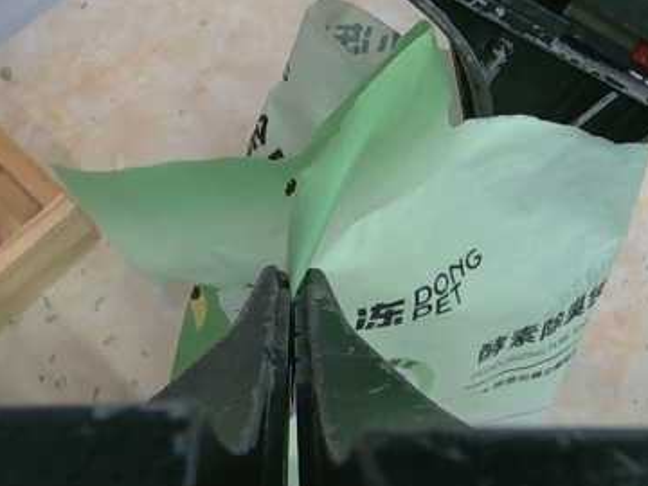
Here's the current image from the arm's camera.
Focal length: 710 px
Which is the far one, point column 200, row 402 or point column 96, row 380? point column 96, row 380
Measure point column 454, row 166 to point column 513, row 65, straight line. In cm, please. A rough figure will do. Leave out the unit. 5
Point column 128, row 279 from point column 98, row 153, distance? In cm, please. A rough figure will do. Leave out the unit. 11
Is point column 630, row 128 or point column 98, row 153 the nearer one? point column 630, row 128
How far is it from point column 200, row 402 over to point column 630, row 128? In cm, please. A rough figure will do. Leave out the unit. 20
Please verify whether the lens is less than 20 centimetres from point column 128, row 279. no
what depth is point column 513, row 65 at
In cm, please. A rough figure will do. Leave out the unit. 22
